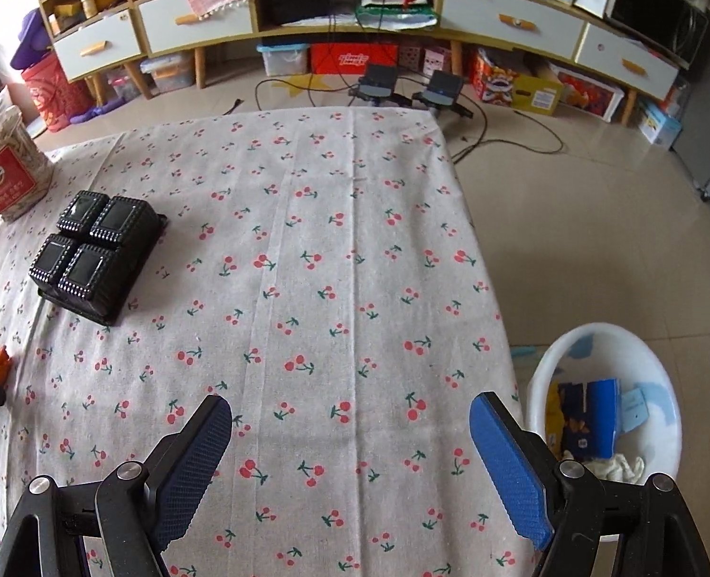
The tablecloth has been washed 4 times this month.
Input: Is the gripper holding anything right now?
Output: No, there is nothing between its fingers.
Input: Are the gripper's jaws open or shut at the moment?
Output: They are open.
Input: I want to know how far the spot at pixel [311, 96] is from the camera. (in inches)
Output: 36.9 inches.
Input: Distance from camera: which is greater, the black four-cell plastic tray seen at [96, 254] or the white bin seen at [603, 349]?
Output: The white bin.
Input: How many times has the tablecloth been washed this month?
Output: 4 times
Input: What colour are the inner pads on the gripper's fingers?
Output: The pads are blue.
